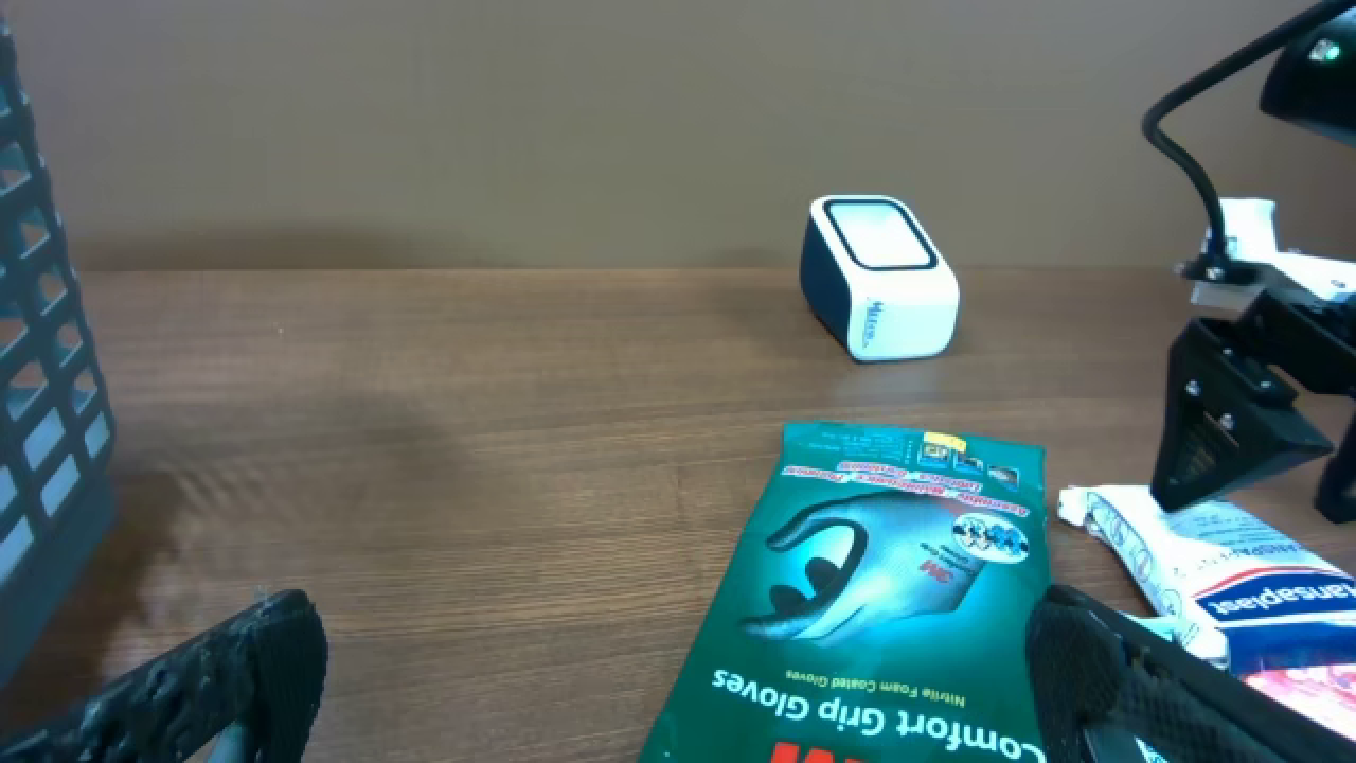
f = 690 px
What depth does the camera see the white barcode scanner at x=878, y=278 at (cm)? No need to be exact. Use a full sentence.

Seen from the camera, the white barcode scanner at x=878, y=278 lies at a depth of 48 cm.

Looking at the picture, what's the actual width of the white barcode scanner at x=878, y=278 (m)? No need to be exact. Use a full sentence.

The white barcode scanner at x=878, y=278 is roughly 0.11 m across.

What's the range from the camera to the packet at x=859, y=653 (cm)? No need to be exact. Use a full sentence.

Looking through the camera, the packet at x=859, y=653 is about 26 cm away.

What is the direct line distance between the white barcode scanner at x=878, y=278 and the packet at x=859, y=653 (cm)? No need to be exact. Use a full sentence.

As the crow flies, the white barcode scanner at x=878, y=278 to the packet at x=859, y=653 is 29 cm.

